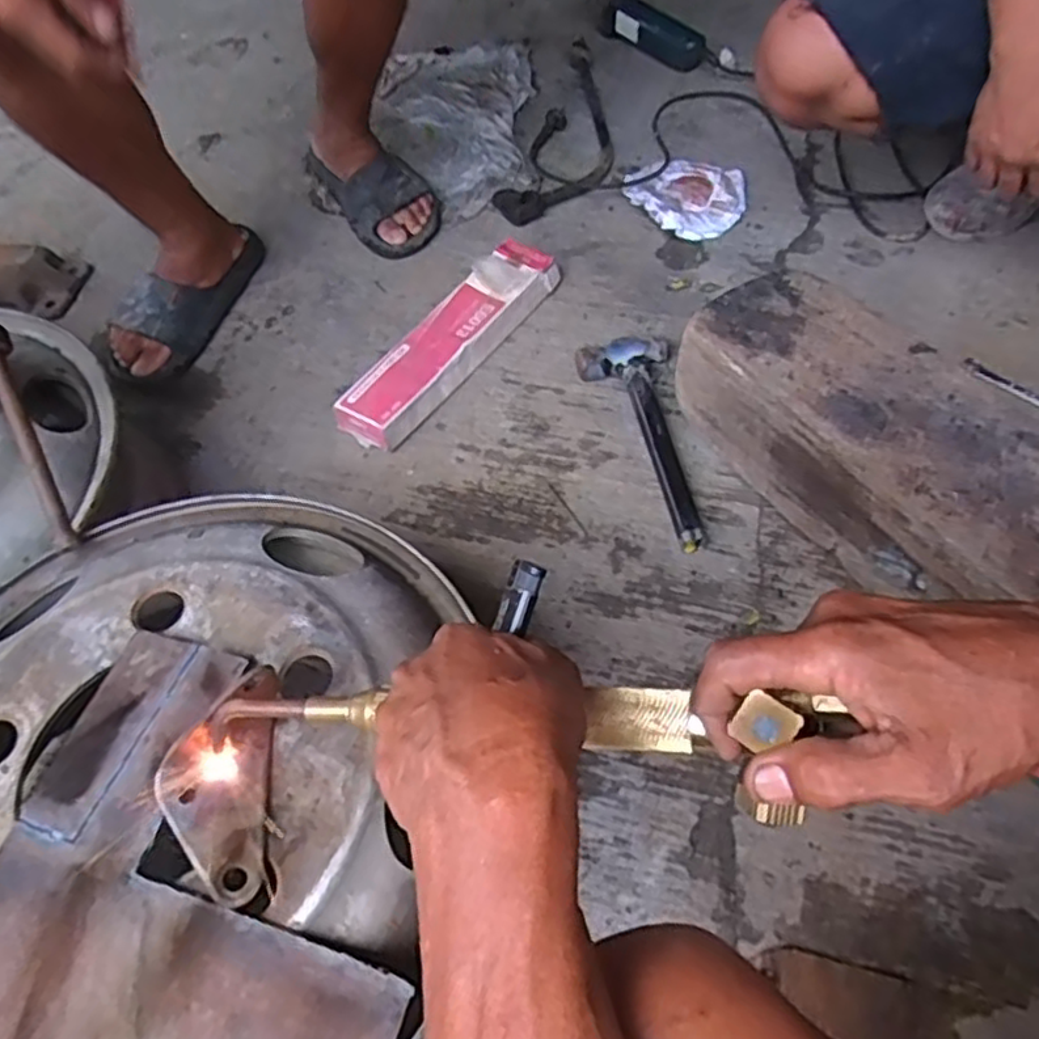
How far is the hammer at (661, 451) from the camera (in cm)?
84.7
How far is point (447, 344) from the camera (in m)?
0.93
